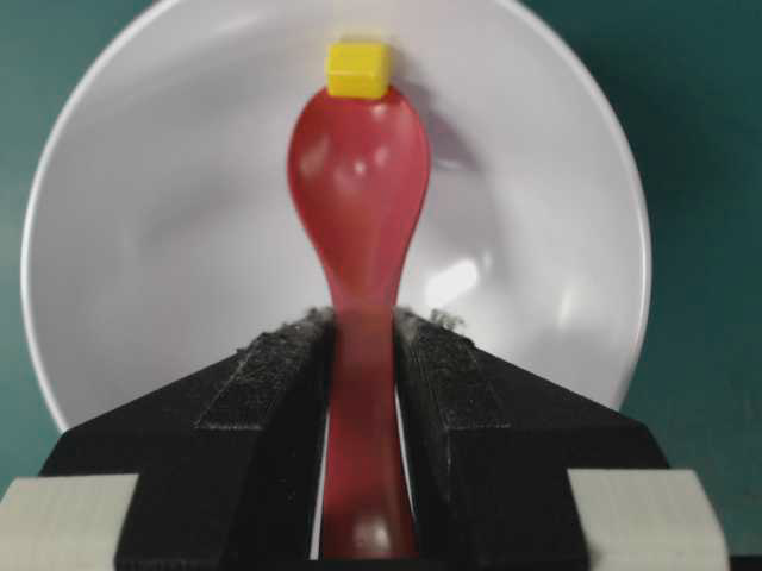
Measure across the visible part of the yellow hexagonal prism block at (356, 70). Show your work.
True size: about 1.6 cm
Opposite edges: (325, 70), (389, 70)
Apparent size = 389 - 325 = 64 px
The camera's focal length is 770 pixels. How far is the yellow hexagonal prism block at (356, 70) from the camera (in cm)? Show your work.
Distance = focal length * true size / apparent size = 770 * 1.6 / 64 = 19.2 cm
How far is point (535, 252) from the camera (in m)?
0.209
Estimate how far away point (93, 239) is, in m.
0.200
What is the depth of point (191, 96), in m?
0.203
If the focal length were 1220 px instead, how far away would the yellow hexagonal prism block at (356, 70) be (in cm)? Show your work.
Distance = focal length * true size / apparent size = 1220 * 1.6 / 64 = 30.5 cm
